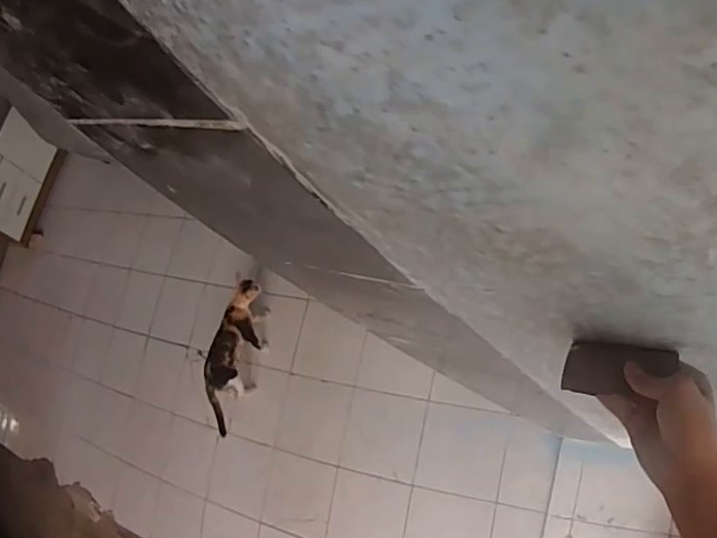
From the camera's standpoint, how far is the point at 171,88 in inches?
12.42

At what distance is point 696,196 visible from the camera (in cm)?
24.6

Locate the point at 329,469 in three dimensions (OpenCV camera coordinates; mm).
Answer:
(-142, 751, 2345)

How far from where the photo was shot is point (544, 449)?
192.9cm

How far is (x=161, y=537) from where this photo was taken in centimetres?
261.8

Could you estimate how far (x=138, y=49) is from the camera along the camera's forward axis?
28.4 centimetres

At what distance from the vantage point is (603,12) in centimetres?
16.3

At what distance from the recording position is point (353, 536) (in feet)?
7.19

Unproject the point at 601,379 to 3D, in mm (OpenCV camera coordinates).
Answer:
(206, 98, 514)

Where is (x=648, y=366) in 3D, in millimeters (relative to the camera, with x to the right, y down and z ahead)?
(242, 87, 495)

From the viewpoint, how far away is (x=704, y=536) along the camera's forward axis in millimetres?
396

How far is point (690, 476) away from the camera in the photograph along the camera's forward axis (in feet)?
1.33

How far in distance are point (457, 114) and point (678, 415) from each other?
31.3 cm
